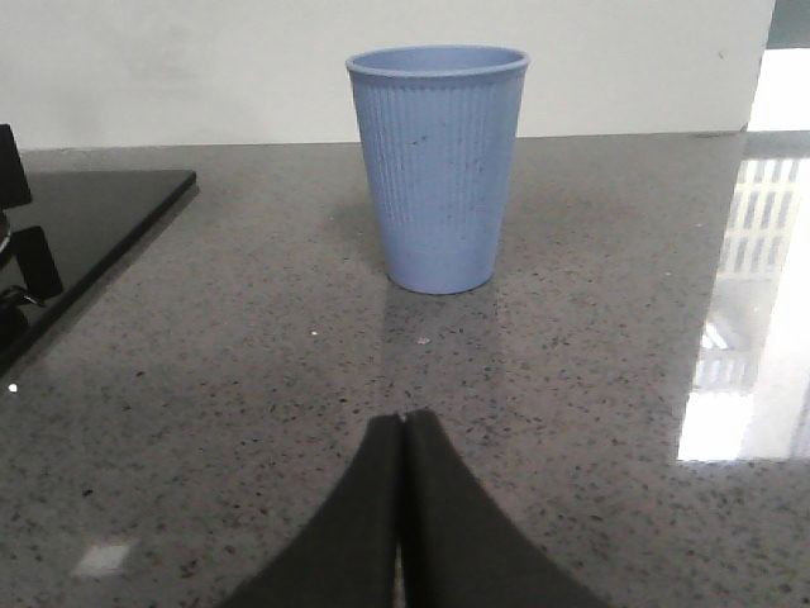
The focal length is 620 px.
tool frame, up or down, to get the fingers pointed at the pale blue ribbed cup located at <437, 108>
up
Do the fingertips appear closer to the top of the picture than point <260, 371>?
no
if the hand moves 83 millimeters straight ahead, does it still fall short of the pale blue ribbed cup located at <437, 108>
yes
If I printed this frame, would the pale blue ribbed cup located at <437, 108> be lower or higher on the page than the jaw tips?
higher
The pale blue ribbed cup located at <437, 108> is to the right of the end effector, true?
yes
